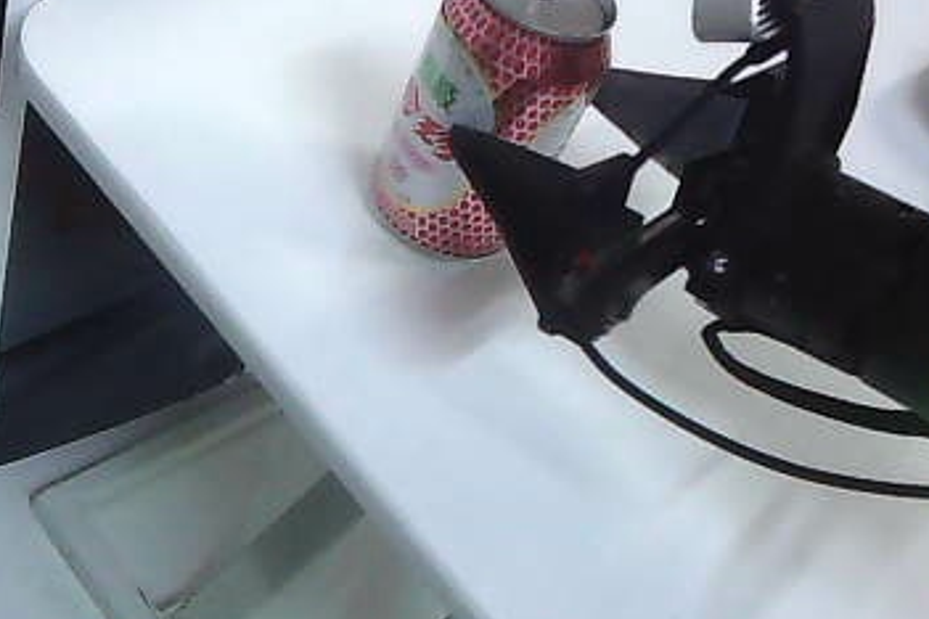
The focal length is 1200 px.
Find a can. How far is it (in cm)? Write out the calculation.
Pixel: (512, 67)
Edges: (419, 64), (568, 139)
Size in the image = √((568 - 419)² + (139 - 64)²) = 167 px
True size ≈ 6.1 cm
Depth = focal length × true size / size in the image = 1200 × 6.1 / 167 = 43.8 cm
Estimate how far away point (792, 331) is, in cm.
38.4
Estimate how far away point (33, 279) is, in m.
0.70
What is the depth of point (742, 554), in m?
0.43
